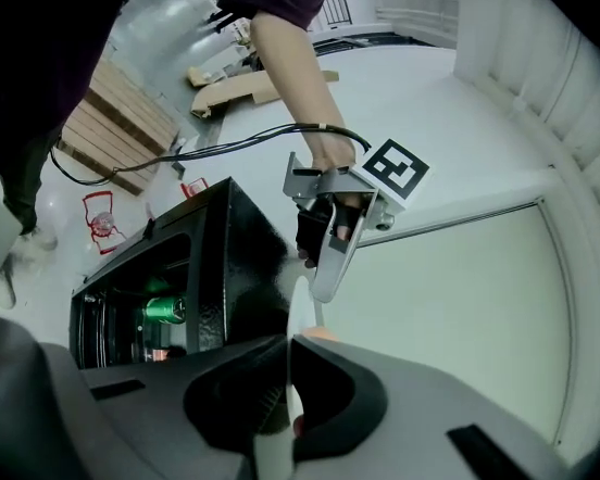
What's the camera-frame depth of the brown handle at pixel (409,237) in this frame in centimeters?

no brown handle in this image

